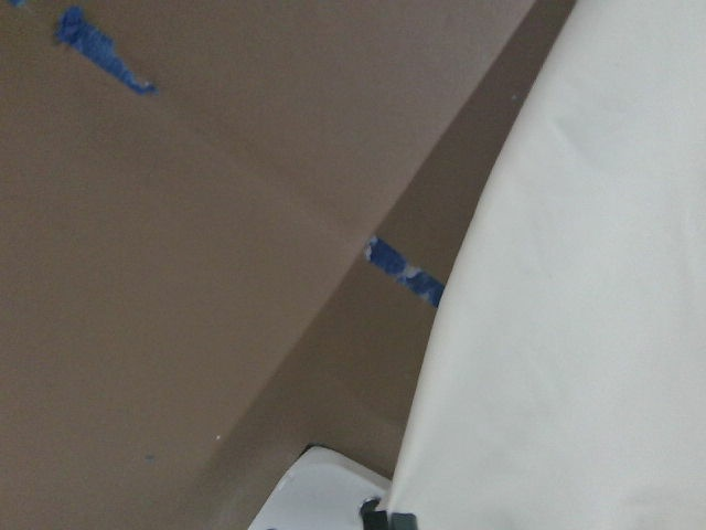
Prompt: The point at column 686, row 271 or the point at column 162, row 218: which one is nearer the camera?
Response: the point at column 162, row 218

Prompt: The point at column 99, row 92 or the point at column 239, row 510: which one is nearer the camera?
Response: the point at column 99, row 92

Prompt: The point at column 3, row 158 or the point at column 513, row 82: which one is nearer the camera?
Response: the point at column 3, row 158

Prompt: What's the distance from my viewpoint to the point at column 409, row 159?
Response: 9.0 in

